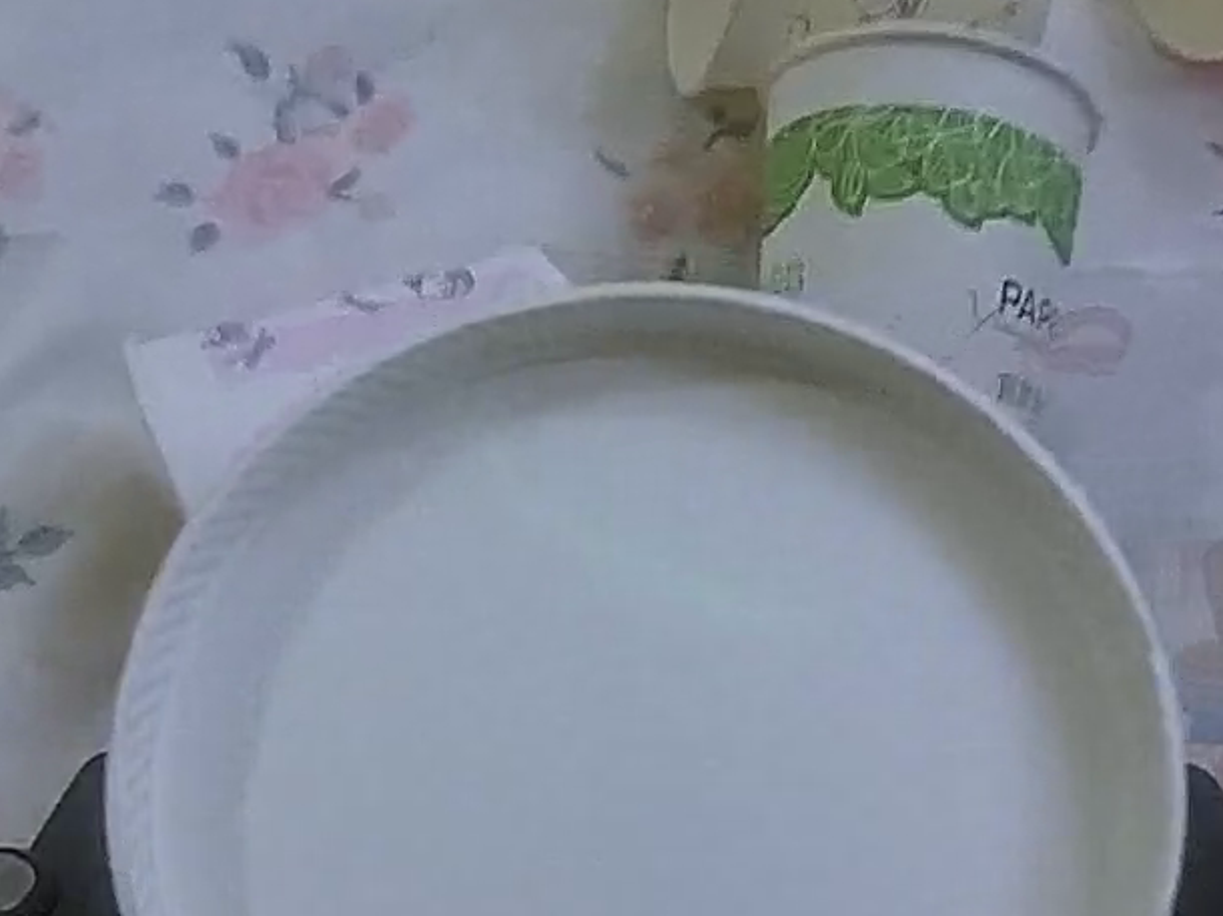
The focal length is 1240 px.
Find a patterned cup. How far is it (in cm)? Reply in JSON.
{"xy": [921, 165], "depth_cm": 21.1}
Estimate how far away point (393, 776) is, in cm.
7.2
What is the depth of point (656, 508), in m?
0.077
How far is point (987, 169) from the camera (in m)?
0.211
